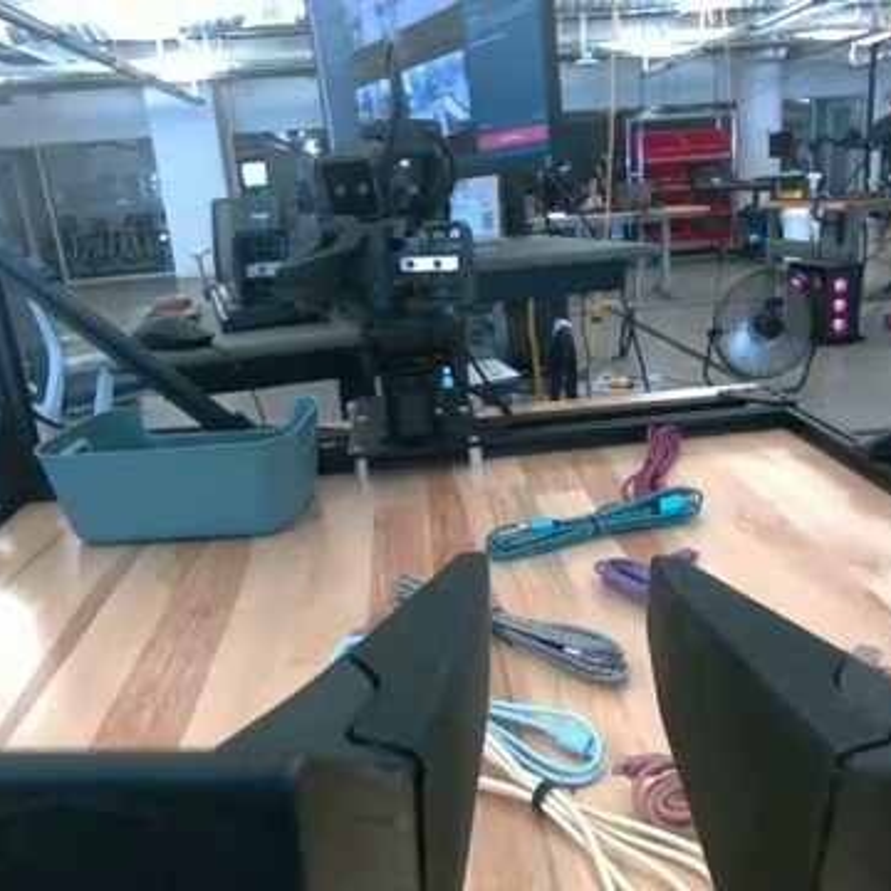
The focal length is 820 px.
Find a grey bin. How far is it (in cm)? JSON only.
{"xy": [221, 483], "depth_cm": 60.5}
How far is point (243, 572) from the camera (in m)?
0.57
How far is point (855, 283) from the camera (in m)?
3.79
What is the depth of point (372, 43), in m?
1.17
